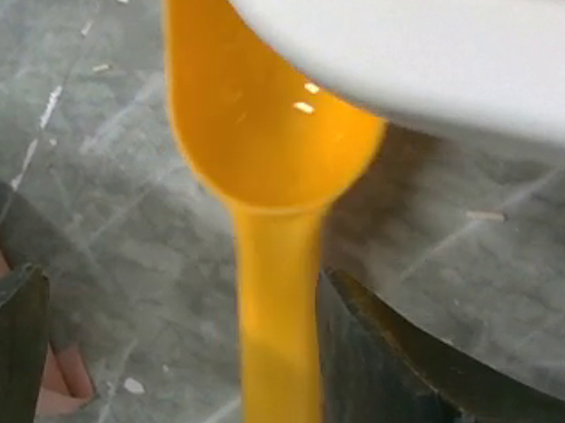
Of point [208, 333] and the yellow scoop at [270, 158], the one with the larger depth is point [208, 333].
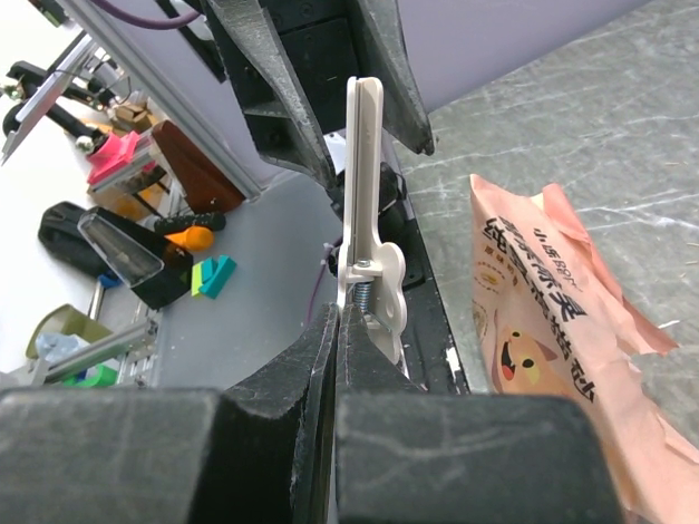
Of the cream bag clip at [366, 194] and point [498, 356], the one with the larger depth is point [498, 356].
